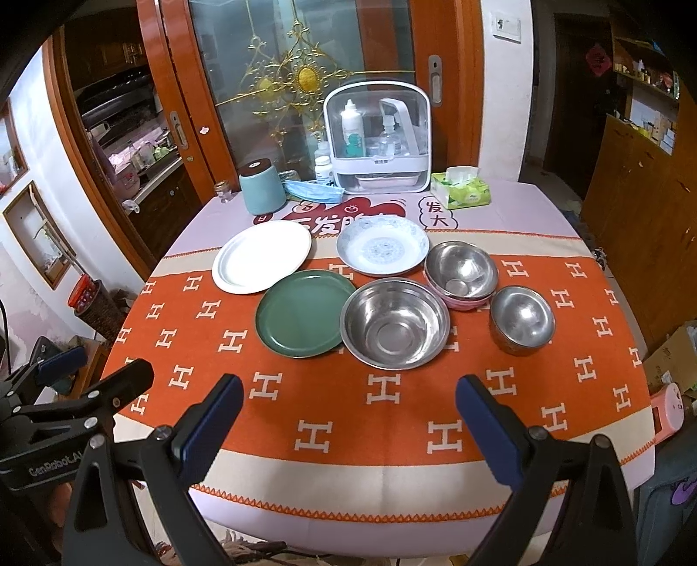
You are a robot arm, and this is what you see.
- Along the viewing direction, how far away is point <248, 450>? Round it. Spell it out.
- Thirty-one centimetres
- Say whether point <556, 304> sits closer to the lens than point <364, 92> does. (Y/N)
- Y
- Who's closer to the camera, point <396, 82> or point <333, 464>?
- Point <333, 464>
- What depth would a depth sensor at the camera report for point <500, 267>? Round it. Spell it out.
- Forty-six centimetres
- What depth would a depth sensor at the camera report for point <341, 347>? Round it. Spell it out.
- Forty centimetres
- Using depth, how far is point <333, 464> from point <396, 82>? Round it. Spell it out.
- Seventy-six centimetres
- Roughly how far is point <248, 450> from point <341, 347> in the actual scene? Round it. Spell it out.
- Twenty-one centimetres
